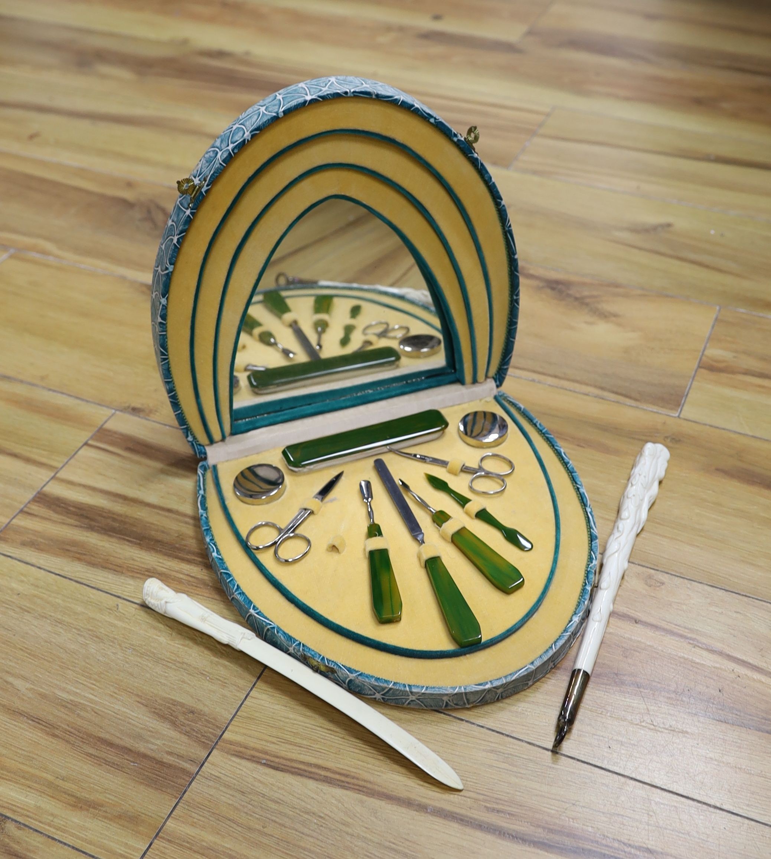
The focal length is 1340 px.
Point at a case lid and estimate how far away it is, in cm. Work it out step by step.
Pixel: (294, 183)
Edges: (152, 299), (492, 180)
Apparent size = sqrt((492 - 152)^2 + (299 - 180)^2) = 360 px
Actual size: about 22.5 cm
Depth = focal length * actual size / apparent size = 1340 * 22.5 / 360 = 83.8 cm
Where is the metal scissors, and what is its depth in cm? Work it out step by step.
Pixel: (469, 469)
Edges: (388, 449), (511, 473)
Apparent size = sqrt((511 - 388)^2 + (473 - 449)^2) = 125 px
Actual size: about 8.3 cm
Depth = focal length * actual size / apparent size = 1340 * 8.3 / 125 = 89.0 cm
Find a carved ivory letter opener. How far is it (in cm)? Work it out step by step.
Pixel: (297, 674)
Edges: (144, 584), (461, 783)
Apparent size = sqrt((461 - 144)^2 + (783 - 584)^2) = 374 px
Actual size: about 21.8 cm
Depth = focal length * actual size / apparent size = 1340 * 21.8 / 374 = 78.1 cm
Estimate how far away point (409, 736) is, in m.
0.752
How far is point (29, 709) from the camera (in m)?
0.779
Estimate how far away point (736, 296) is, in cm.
110.5
